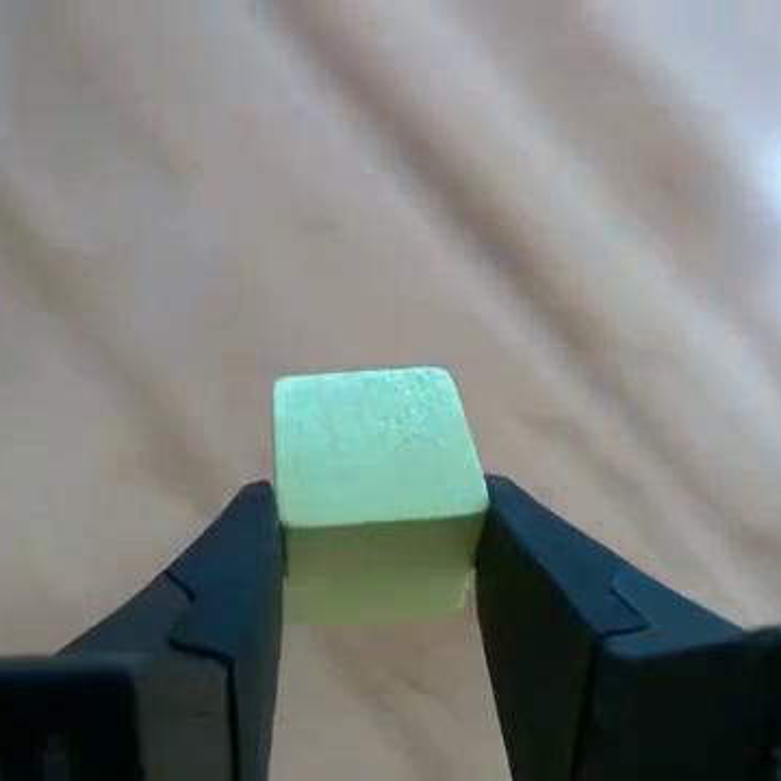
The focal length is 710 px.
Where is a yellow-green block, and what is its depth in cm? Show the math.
Position in the image: (380, 454)
Opposite edges: (371, 369), (390, 618)
Span in the image = √((390 − 371)² + (618 − 369)²) = 250 px
Physical span ≈ 3.9 cm
Distance = focal length × physical span / span in the image = 710 × 3.9 / 250 = 11.1 cm
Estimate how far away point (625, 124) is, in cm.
20.2
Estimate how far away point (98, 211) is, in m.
0.18
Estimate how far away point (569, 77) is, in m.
0.20
